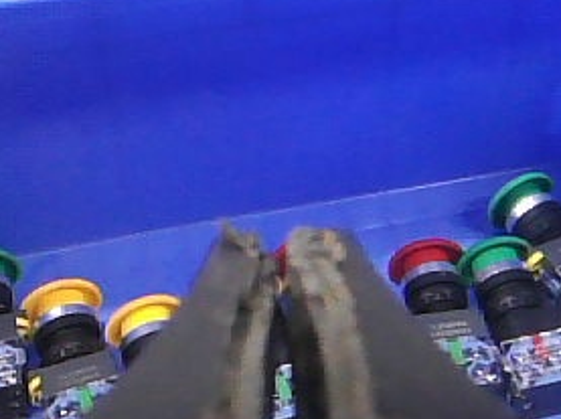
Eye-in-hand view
Of the two, point (x=183, y=322) and point (x=39, y=5), the one nearest the camera is point (x=183, y=322).
From the camera's viewpoint, the closer of point (x=442, y=310) and point (x=375, y=197) is point (x=442, y=310).
Looking through the camera, point (x=391, y=84) is about 48.8 centimeters away.
The z-distance from the camera to point (x=96, y=298) is 46.7 centimeters.
The Euclidean distance from point (x=51, y=7) to point (x=96, y=298) measures 13.6 centimeters.
